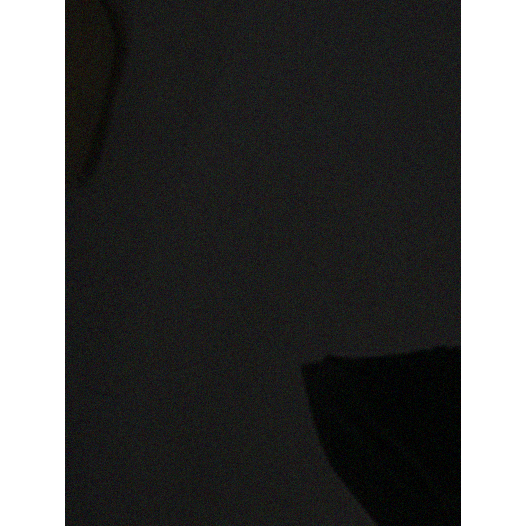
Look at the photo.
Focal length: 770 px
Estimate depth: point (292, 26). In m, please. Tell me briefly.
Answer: Roughly 0.203 meters.
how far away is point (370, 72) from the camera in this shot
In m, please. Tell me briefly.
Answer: About 0.185 meters from the camera.
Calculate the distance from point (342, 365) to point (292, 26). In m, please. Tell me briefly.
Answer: Around 0.137 meters, point to point.
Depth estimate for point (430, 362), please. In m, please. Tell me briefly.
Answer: About 0.089 meters.
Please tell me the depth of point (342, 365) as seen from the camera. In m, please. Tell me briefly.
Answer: 0.088 meters, roughly.
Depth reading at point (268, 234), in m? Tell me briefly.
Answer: Around 0.226 meters.
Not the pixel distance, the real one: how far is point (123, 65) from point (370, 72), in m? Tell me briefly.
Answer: Just about 0.118 meters.
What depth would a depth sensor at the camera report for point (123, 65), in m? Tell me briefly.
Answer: The camera is 0.272 meters from point (123, 65).
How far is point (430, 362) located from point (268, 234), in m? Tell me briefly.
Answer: About 0.139 meters, straight-line.
